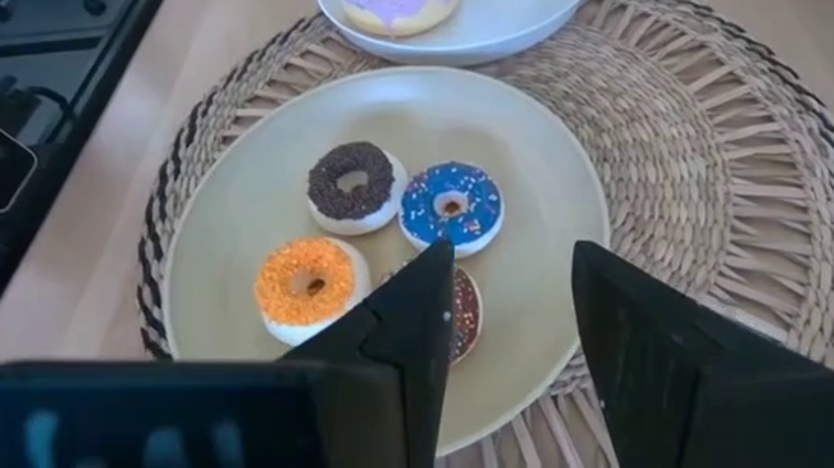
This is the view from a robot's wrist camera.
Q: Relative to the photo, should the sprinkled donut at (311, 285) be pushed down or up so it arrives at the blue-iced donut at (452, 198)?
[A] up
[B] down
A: [A] up
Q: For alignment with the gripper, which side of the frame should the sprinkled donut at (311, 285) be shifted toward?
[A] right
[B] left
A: [A] right
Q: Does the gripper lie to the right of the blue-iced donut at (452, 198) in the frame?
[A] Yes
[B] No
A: [A] Yes
